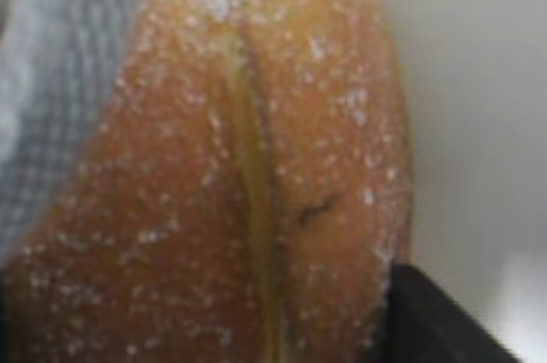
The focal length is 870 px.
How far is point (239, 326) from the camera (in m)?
0.101
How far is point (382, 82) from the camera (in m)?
0.109
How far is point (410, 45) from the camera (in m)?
0.134
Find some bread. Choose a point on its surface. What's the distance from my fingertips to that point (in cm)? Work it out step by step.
Where the fingertips would meet: pixel (189, 328), depth: about 12.1 cm
Bread: pixel (191, 298), depth: about 10.0 cm
Ahead = object depth - fingertip depth = 10.0 - 12.1 = -2.1 cm
Right of the fingertips: about 0.0 cm
Down from the fingertips: about -0.8 cm
Distance = sqrt(ahead^2 + right^2 + down^2) = sqrt((-2.1)^2 + 0.0^2 + (-0.8)^2) = 2.2 cm
